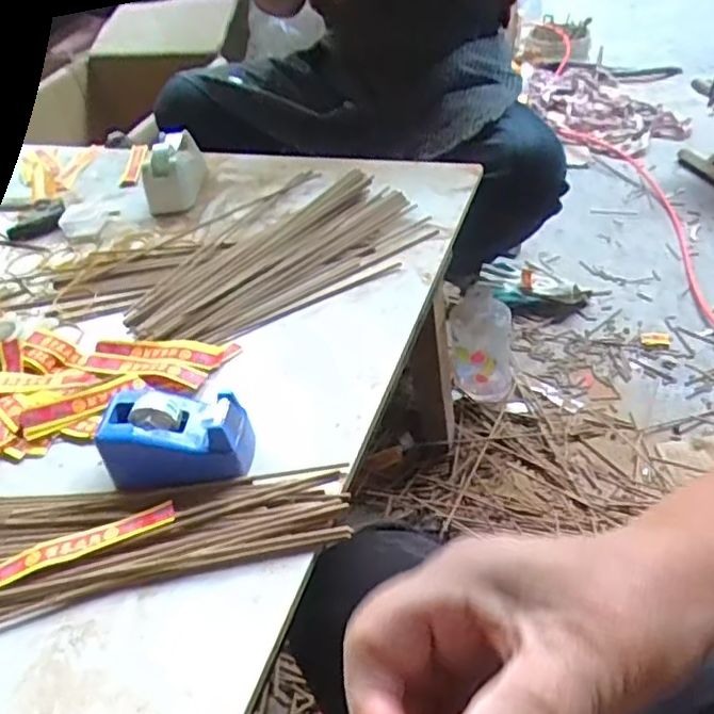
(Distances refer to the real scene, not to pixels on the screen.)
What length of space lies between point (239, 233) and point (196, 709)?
50.0 cm

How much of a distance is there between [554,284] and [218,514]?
937 millimetres

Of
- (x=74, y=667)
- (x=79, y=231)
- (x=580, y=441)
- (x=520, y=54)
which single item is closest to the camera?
(x=74, y=667)

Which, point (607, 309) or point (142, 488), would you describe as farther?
point (607, 309)

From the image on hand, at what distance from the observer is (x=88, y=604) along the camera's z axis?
0.417m

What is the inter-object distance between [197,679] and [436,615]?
237 millimetres

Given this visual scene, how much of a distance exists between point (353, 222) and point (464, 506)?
424mm

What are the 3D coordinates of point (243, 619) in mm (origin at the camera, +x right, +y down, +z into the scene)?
(-67, 155, 397)

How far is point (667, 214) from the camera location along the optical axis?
143.8 cm

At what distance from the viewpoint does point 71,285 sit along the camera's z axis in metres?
0.694

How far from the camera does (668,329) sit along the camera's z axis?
114.0 centimetres

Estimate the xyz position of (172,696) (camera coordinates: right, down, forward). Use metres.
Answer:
(-0.102, 0.186, 0.368)

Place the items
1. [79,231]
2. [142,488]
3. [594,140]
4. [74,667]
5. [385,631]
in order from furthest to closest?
[594,140] > [79,231] > [142,488] > [74,667] > [385,631]

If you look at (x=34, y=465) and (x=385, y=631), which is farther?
(x=34, y=465)

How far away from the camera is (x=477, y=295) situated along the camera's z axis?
3.372 feet

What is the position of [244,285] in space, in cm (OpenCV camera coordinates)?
(-11.1, -7.1, 66.1)

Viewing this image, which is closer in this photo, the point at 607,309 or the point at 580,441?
the point at 580,441

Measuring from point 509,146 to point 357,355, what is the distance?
0.431 metres

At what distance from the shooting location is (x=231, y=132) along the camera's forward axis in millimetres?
1036

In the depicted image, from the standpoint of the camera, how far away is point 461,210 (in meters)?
0.714

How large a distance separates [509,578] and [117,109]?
1.332 m

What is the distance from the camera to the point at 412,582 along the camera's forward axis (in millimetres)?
200

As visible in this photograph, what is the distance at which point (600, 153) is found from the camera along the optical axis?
1647mm
